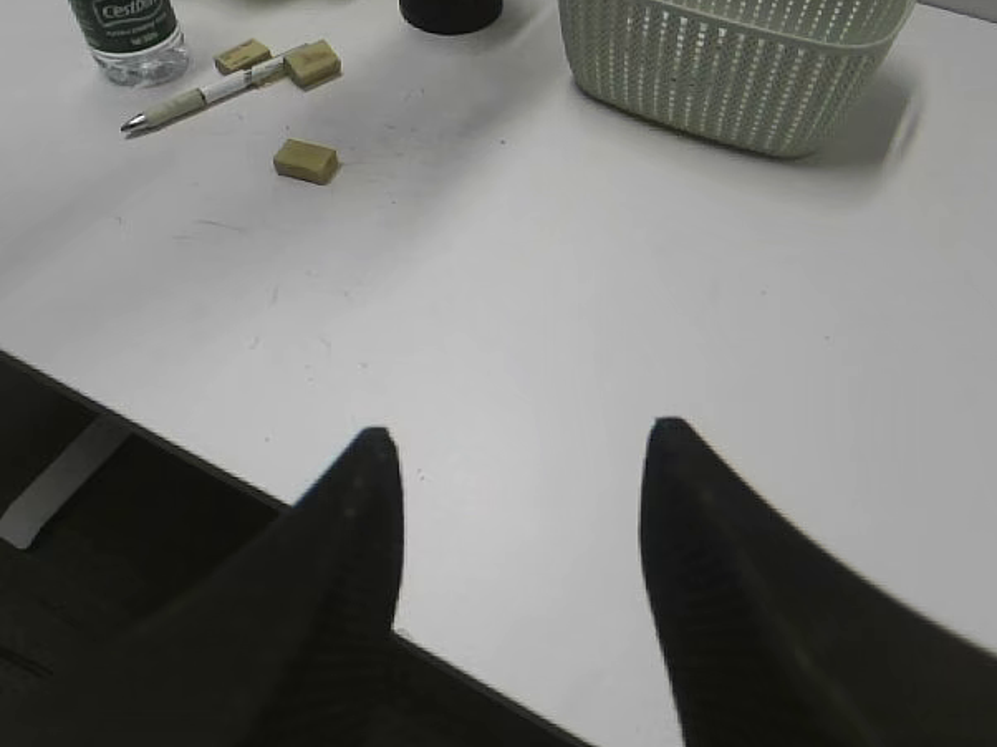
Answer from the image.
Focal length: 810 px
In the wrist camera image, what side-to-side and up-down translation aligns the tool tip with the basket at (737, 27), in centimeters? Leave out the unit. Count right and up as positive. (12.2, 3.4)
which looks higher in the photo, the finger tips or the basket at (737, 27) the basket at (737, 27)
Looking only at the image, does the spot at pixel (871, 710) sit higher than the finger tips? no
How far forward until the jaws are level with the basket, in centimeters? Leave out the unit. 36.7
